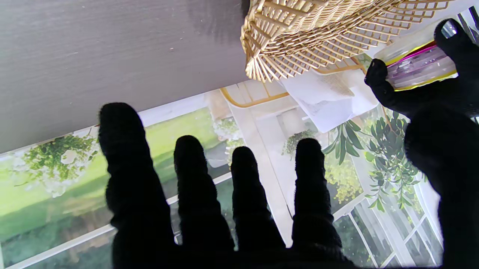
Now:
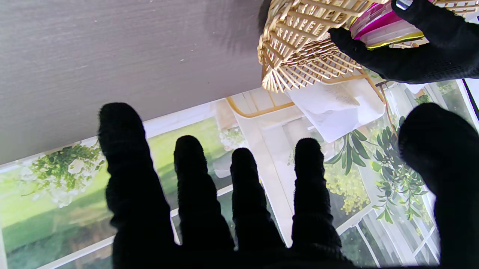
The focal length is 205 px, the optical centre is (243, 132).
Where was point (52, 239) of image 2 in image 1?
[46, 228]
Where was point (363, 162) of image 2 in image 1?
[357, 152]
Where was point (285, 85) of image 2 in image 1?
[273, 75]
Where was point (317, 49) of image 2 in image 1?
[304, 39]
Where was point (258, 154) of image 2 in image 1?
[253, 144]
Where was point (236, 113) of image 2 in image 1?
[230, 103]
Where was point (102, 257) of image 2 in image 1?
[96, 245]
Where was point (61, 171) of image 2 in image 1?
[53, 162]
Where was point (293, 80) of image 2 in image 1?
[281, 70]
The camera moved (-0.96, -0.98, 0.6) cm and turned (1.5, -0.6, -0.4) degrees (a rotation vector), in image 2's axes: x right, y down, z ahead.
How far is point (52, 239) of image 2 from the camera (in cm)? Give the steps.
Same point in image 1: (46, 228)
Lens distortion: too large to triangulate
Estimated depth ~ 38.5 cm
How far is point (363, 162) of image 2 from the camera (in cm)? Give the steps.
Same point in image 1: (357, 152)
Lens distortion: small
Corrected for the turn = (357, 152) rotated by (-1.5, 0.6, 0.4) degrees = (360, 158)
Parallax in y = 158 - 162 = -4 px, too small to triangulate
Estimated depth ~ 65.8 cm
